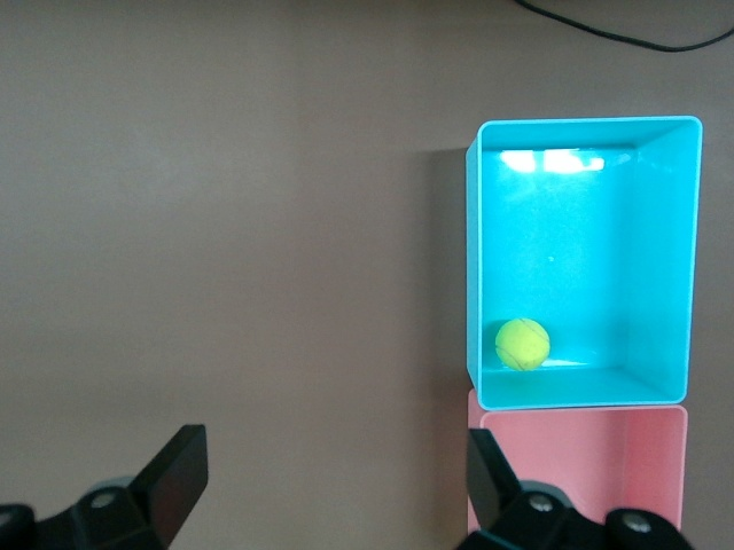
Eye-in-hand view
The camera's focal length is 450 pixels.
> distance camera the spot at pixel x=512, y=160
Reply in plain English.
Roughly 572 mm from the viewpoint.
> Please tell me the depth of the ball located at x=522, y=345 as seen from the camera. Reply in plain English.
540 mm.
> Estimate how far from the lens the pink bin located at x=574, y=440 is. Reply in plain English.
It's about 613 mm away.
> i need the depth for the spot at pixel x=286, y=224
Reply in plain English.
Looks like 580 mm.
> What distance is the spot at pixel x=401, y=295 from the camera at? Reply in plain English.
Estimated at 592 mm.
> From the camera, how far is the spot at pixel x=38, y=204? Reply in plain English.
It's about 575 mm away.
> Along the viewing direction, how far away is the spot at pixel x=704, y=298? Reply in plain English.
It's roughly 594 mm from the lens.
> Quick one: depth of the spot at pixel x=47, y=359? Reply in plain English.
Roughly 599 mm.
